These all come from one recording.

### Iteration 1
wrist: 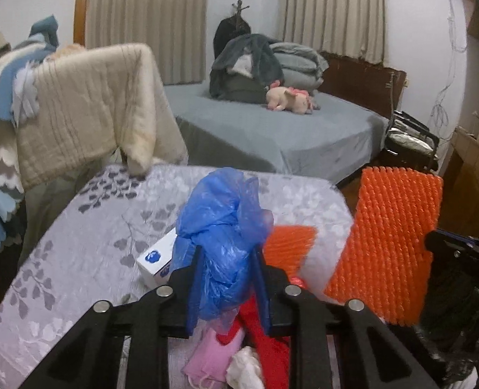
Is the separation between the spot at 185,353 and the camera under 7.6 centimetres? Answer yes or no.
no
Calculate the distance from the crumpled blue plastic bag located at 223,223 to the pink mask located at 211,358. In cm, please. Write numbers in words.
fifteen centimetres
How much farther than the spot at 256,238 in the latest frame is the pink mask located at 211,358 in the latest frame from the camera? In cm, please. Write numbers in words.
three centimetres
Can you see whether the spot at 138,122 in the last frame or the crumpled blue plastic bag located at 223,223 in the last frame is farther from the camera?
the spot at 138,122 in the last frame

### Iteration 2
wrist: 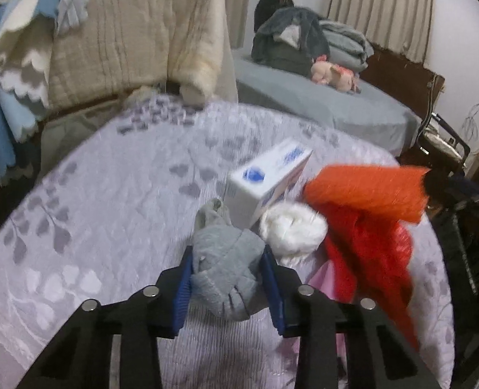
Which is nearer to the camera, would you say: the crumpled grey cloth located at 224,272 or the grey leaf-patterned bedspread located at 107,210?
the crumpled grey cloth
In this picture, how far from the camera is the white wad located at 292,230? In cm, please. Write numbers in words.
seventeen centimetres
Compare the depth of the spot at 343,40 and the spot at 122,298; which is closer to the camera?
the spot at 122,298

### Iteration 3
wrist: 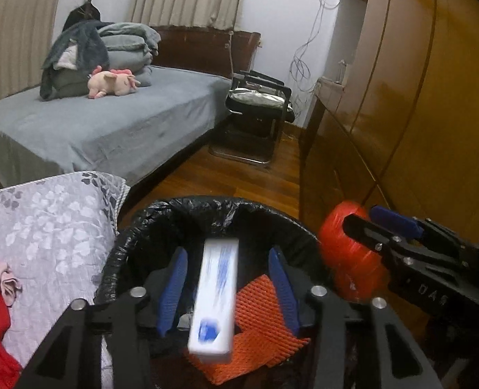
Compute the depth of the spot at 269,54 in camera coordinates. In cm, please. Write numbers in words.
one hundred eighty-eight centimetres
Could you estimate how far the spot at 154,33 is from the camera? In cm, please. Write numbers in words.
one hundred four centimetres
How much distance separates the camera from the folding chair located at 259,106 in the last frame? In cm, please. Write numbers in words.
one hundred thirty-two centimetres
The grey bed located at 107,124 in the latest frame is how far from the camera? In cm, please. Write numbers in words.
sixty-four centimetres
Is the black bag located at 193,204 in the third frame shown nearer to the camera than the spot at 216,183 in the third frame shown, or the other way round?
the black bag located at 193,204 in the third frame shown
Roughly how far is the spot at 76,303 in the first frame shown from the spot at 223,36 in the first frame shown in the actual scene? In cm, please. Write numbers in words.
three hundred centimetres
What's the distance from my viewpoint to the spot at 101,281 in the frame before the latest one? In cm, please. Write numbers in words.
thirteen centimetres
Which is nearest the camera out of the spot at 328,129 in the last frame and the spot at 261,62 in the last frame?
the spot at 328,129 in the last frame
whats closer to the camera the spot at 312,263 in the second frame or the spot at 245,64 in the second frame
the spot at 312,263 in the second frame
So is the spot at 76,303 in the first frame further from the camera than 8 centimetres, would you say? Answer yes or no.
yes
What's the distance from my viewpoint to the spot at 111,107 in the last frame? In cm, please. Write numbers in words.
seventy-six centimetres
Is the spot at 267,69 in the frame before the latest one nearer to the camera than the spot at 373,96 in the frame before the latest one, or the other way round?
the spot at 267,69 in the frame before the latest one
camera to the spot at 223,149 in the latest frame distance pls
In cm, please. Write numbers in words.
one hundred sixty-two centimetres
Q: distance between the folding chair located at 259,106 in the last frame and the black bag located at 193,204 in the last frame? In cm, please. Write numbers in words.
one hundred twenty centimetres
